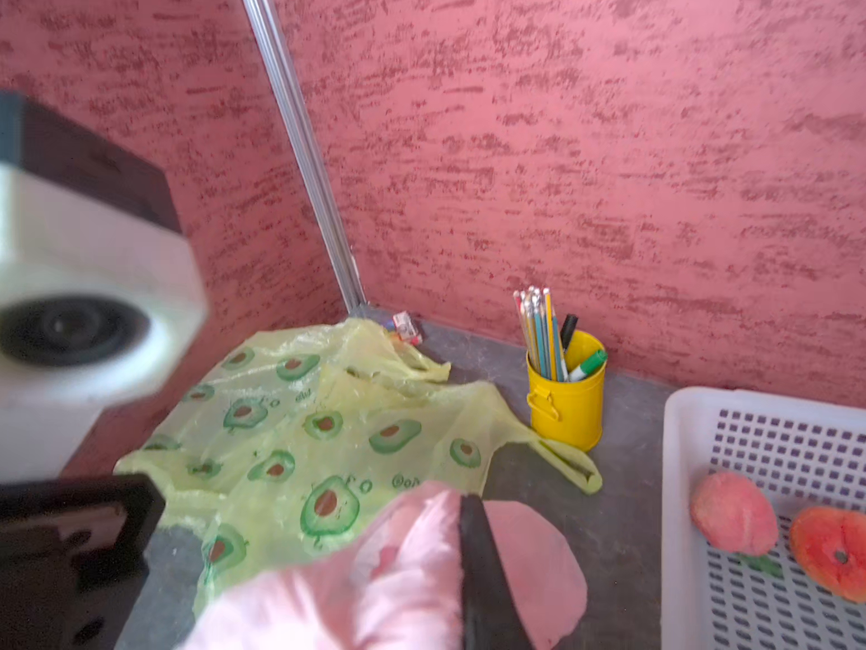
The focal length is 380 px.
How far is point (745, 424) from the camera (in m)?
0.378
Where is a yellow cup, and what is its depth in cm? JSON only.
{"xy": [565, 403], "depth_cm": 43.3}
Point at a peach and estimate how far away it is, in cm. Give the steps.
Position in the image: (733, 515)
Opposite edges: (706, 538), (763, 494)
Apparent size = √((763 - 706)² + (538 - 494)²) = 72 px
Actual size ≈ 6.1 cm
Depth = focal length × actual size / apparent size = 380 × 6.1 / 72 = 32.2 cm
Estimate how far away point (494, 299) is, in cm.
66.9
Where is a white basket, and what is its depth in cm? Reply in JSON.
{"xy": [819, 452], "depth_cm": 35.8}
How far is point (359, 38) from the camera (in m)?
0.555
